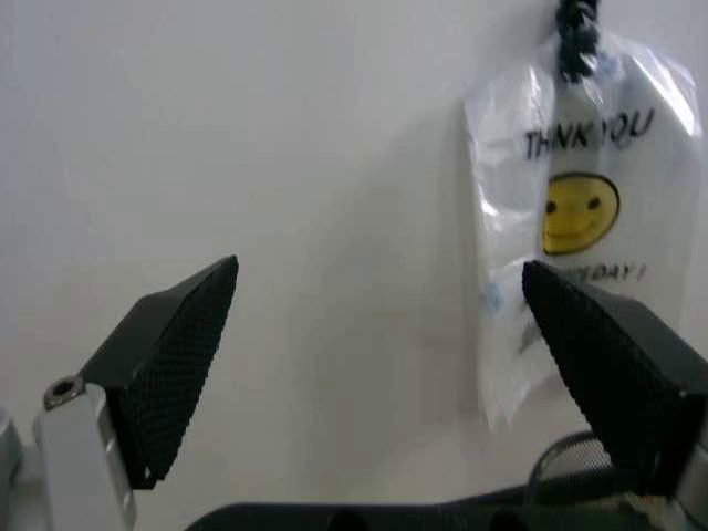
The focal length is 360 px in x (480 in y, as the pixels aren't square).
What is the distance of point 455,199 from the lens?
0.489 meters

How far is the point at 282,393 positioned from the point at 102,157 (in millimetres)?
326

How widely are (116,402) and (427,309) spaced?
1.574 ft

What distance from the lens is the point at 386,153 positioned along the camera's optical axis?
1.518ft

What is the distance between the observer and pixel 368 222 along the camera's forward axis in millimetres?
483

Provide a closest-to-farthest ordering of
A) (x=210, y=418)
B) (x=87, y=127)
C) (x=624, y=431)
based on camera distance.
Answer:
(x=624, y=431) → (x=87, y=127) → (x=210, y=418)

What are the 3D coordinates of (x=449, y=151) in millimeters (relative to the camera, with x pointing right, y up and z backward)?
(127, 115, -471)

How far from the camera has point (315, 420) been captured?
55.1 centimetres

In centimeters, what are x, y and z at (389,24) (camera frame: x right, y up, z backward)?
(4.5, 21.6, -42.5)

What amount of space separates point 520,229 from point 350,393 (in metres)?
0.293

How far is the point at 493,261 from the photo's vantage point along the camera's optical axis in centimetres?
42.5

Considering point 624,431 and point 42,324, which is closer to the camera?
point 624,431

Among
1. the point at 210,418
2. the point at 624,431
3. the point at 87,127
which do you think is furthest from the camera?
the point at 210,418

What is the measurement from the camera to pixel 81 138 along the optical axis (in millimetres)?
419

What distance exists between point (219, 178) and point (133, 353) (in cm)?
39.9

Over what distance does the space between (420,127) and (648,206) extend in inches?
11.83

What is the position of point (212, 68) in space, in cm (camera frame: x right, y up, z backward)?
(-16.1, 17.4, -41.5)

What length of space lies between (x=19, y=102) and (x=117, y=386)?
0.492m

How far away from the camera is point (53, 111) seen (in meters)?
0.409

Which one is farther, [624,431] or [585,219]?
[585,219]

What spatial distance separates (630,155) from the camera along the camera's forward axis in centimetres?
44.7

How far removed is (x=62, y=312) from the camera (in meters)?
0.469
